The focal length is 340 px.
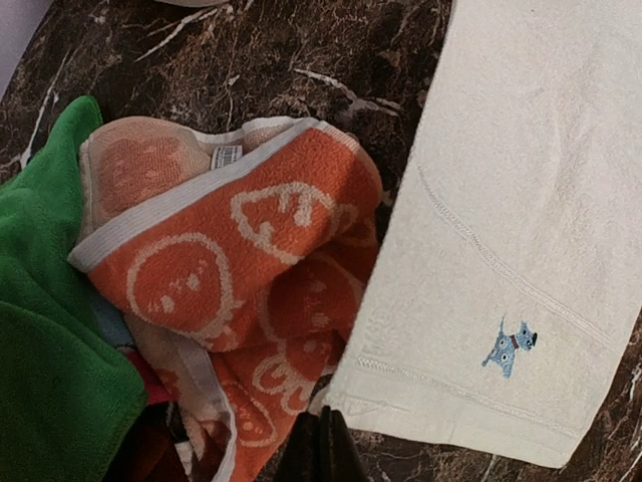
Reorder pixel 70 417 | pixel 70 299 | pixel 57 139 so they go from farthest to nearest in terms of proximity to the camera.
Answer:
pixel 57 139
pixel 70 299
pixel 70 417

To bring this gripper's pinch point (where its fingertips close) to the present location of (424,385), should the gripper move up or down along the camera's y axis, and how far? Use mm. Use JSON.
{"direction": "down", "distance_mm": 31}

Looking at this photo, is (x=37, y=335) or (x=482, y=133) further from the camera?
(x=482, y=133)

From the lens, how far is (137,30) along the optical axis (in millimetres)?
209

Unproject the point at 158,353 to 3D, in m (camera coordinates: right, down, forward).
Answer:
(-0.082, 0.060, 0.166)

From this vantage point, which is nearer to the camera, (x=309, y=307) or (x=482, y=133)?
(x=309, y=307)

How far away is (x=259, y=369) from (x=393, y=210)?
11.1cm

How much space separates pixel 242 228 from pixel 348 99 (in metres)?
0.109

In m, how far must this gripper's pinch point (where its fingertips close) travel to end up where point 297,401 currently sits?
0.080

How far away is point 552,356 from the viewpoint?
0.178 meters

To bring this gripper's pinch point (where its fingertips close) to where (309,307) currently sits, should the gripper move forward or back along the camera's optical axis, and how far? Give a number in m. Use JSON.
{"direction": "forward", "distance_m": 0.054}

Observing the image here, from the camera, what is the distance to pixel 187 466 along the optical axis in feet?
0.619

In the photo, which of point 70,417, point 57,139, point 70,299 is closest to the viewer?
point 70,417

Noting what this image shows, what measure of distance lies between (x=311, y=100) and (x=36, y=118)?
240 millimetres

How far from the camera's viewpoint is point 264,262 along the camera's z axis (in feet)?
0.433

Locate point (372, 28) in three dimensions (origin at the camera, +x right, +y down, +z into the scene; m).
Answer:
(0.039, -0.139, 0.193)

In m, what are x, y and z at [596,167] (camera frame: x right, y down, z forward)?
(0.189, -0.050, 0.171)

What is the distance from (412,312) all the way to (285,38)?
0.188 m

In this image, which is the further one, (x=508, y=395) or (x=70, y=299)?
(x=508, y=395)

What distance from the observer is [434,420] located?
18.6 centimetres

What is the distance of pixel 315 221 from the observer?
5.42 inches

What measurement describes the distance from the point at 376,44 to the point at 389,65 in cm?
1.8

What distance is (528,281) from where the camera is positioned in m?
0.180

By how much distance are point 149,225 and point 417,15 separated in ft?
0.687

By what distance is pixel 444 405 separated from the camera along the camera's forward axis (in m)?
0.185

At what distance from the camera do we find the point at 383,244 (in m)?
0.186

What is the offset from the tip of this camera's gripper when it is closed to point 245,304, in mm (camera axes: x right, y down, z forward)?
(-30, -28, 46)
